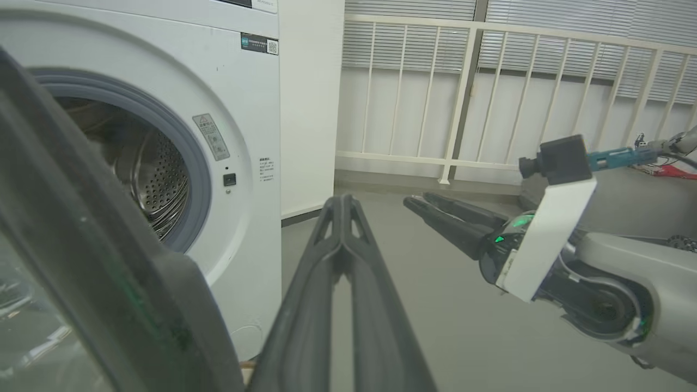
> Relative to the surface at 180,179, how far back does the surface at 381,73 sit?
4.1 feet
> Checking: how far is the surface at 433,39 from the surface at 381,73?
1.2 feet
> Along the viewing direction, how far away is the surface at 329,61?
3.8 feet
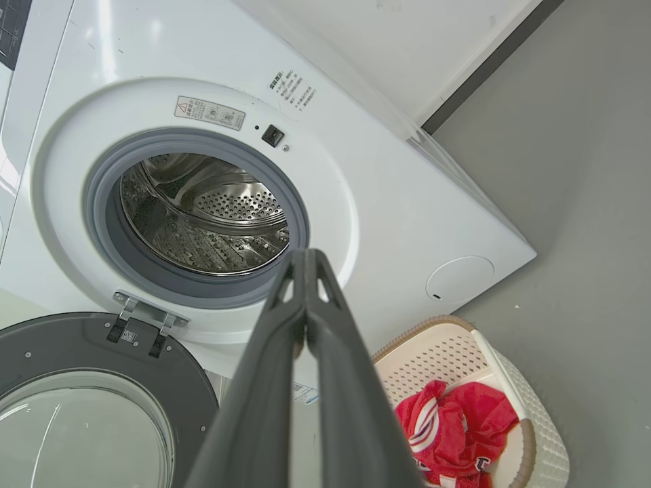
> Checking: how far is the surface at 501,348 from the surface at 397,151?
1.3 feet
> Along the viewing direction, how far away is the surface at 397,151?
1.4 feet
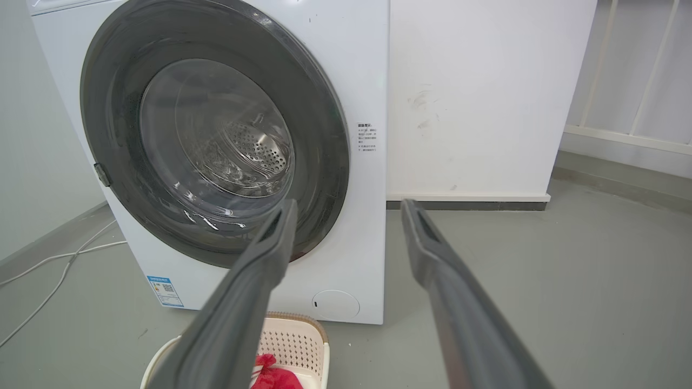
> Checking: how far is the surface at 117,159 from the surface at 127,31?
0.8 feet
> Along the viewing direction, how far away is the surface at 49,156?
3.3 feet
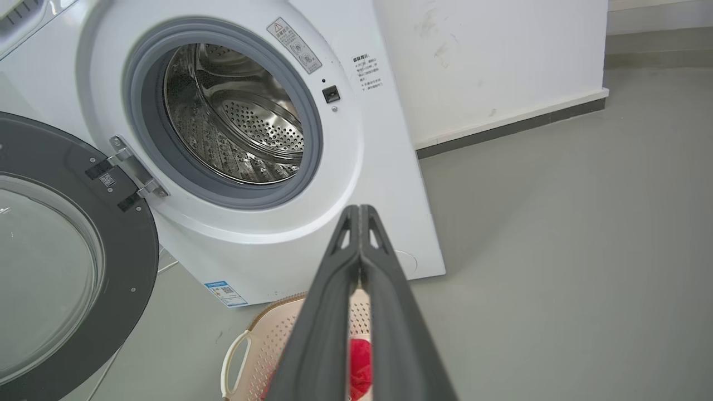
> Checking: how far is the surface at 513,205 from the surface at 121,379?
4.0 feet
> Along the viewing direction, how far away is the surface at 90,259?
1.5 feet
